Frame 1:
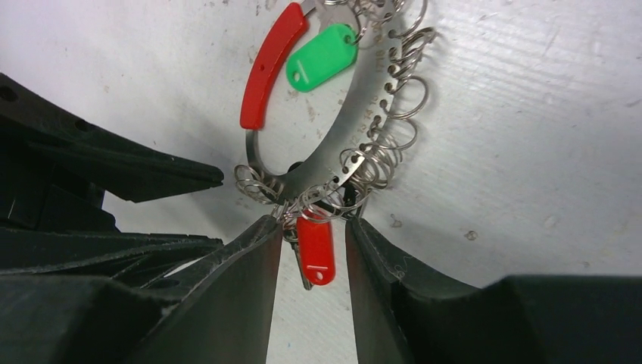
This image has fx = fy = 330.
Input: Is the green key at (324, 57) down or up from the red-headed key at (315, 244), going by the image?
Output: up
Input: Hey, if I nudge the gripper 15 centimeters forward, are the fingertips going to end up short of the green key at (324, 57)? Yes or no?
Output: no
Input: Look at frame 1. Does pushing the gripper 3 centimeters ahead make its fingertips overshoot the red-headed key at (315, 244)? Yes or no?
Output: yes
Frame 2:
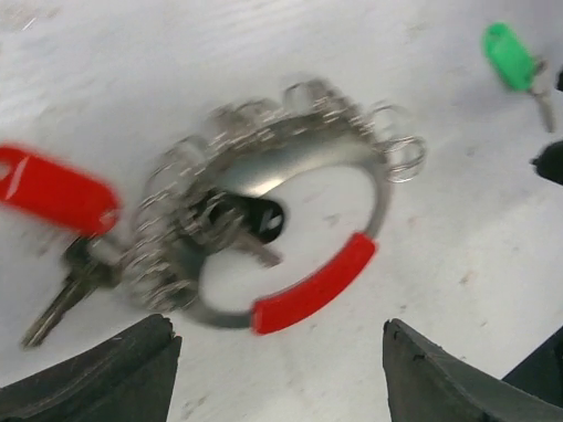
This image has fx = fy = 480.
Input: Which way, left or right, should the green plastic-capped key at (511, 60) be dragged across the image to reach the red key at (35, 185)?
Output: left
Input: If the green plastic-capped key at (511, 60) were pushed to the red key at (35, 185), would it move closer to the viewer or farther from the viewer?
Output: closer
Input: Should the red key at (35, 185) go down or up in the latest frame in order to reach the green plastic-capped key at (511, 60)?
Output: up
